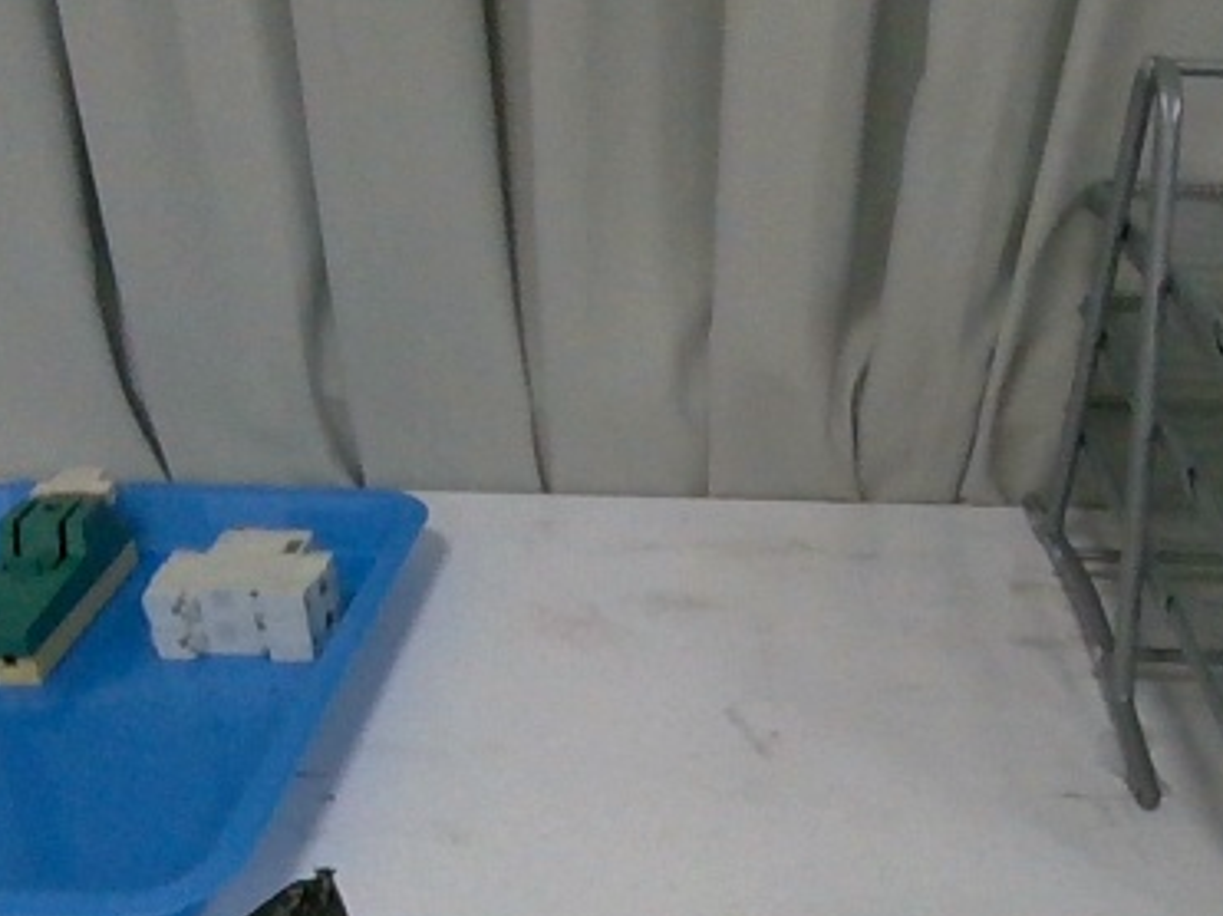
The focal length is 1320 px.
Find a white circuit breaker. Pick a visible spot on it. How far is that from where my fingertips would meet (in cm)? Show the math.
Where the fingertips would meet: at (859, 892), depth ~ 10.2 cm
White circuit breaker: at (258, 594), depth ~ 60.7 cm
Ahead = object depth - fingertip depth = 60.7 - 10.2 = 50.5 cm
Right of the fingertips ~ -23.3 cm
Down from the fingertips ~ -3.1 cm
Distance = sqrt(ahead**2 + right**2 + down**2) = sqrt(50.5**2 + (-23.3)**2 + (-3.1)**2) = 55.7 cm
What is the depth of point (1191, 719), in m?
0.59
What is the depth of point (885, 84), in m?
0.64
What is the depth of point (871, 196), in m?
0.67
